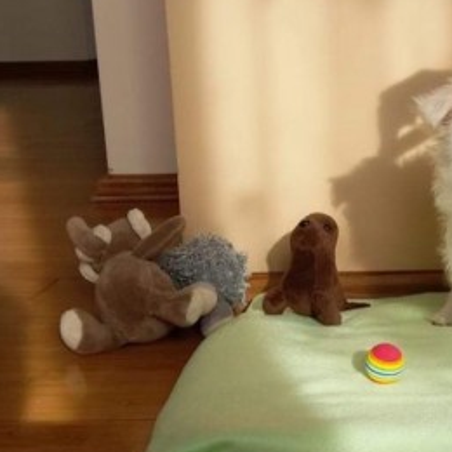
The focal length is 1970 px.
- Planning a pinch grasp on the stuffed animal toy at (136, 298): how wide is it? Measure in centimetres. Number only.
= 16.6
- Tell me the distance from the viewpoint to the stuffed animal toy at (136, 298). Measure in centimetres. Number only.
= 195.7
